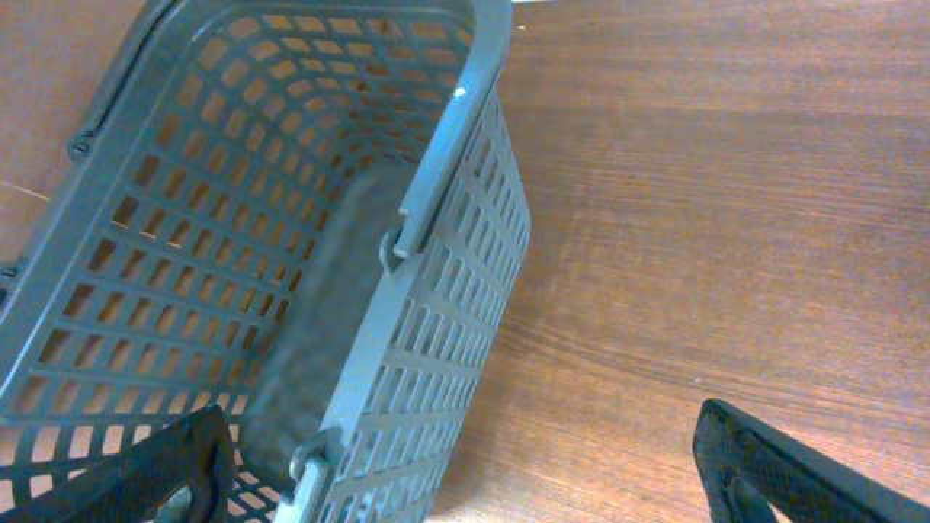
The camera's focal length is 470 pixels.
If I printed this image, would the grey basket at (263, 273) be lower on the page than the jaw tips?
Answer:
no
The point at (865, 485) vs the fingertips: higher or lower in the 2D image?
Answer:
lower
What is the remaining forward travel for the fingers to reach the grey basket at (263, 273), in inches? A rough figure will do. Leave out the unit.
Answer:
14
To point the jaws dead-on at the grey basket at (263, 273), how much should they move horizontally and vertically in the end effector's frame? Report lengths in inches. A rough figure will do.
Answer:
left by 8; down by 6
